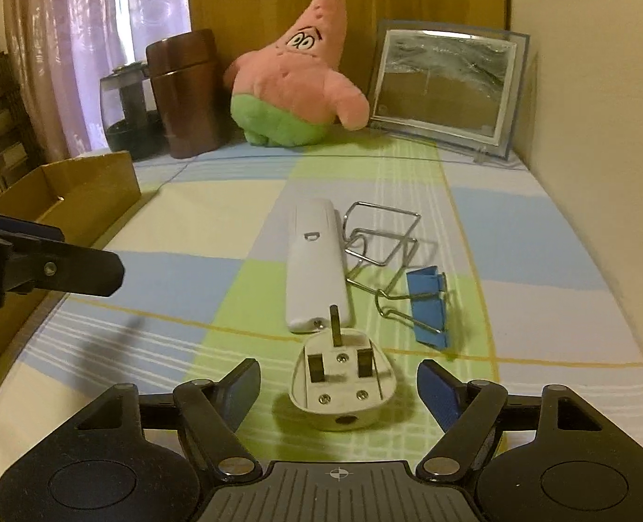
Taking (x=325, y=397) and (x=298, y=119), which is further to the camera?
(x=298, y=119)

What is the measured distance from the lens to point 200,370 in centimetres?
18.7

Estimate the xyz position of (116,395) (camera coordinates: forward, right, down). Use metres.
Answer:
(0.075, -0.054, 0.034)

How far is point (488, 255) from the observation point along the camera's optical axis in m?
0.25

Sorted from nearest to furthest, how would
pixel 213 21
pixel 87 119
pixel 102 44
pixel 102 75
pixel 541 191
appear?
pixel 541 191, pixel 213 21, pixel 102 44, pixel 102 75, pixel 87 119

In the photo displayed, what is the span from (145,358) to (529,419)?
0.681 feet

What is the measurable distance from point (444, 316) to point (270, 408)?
4.00 inches

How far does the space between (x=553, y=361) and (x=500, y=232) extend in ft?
0.45

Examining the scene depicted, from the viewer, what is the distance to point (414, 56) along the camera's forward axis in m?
0.41

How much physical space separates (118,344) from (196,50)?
1.375ft

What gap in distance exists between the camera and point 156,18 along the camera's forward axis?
1.14 meters

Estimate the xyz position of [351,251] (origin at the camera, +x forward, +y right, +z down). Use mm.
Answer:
(262, 22, -7)

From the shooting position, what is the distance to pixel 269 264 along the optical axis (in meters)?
0.26

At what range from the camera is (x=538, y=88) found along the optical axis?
33.4 cm

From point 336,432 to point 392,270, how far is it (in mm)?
126

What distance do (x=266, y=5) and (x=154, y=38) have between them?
117.1 centimetres

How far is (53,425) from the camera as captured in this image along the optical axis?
153 millimetres

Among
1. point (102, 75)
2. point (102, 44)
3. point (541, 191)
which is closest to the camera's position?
point (541, 191)

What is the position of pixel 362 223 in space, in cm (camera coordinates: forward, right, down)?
(29.6, 3.5, -3.2)

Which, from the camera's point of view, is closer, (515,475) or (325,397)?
(515,475)

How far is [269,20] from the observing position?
44.6cm

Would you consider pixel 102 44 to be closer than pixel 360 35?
No

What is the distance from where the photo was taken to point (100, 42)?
119.0 cm
